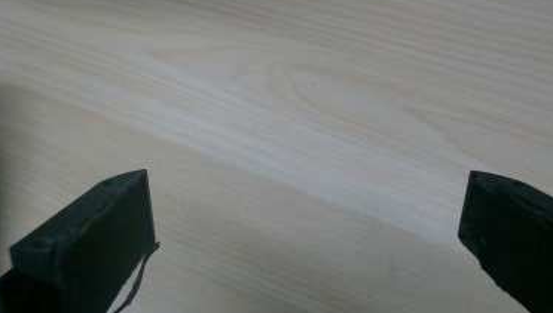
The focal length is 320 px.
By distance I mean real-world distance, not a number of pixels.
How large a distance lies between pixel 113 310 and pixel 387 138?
0.151 meters

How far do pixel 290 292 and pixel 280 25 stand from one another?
0.167 m

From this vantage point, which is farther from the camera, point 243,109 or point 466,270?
point 243,109

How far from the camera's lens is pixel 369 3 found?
0.229m

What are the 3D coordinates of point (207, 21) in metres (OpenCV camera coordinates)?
(-0.047, -0.092, 0.219)

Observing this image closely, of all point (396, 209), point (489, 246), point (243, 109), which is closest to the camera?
point (489, 246)

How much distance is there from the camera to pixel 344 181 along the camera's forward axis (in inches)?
6.25

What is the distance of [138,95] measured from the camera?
0.611 feet

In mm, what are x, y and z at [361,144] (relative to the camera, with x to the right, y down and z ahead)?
(45, -6, 170)

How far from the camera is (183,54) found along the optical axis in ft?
0.667

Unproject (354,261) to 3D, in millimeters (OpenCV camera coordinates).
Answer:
(34, 46, 140)

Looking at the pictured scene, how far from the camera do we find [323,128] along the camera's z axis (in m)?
0.174

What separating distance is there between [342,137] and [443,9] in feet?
0.446

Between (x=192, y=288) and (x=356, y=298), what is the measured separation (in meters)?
0.068

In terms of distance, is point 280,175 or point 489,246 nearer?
point 489,246

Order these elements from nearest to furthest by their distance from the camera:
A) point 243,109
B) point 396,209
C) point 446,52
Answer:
point 396,209, point 243,109, point 446,52

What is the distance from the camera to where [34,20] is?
0.725 ft

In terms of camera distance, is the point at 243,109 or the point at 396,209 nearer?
the point at 396,209

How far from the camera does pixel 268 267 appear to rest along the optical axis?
5.45 inches

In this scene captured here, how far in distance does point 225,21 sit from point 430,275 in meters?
0.193

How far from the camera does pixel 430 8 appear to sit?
8.93 inches

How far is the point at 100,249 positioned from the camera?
6.4 cm
